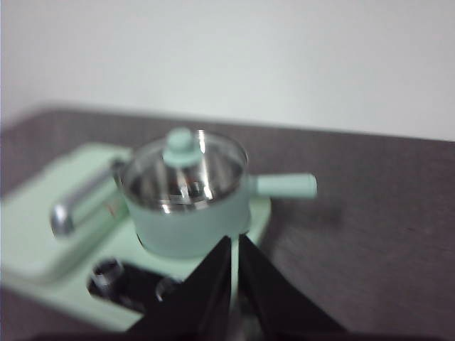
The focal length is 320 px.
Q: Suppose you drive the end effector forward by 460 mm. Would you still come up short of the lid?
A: no
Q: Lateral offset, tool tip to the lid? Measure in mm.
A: Looks like 56 mm to the left.
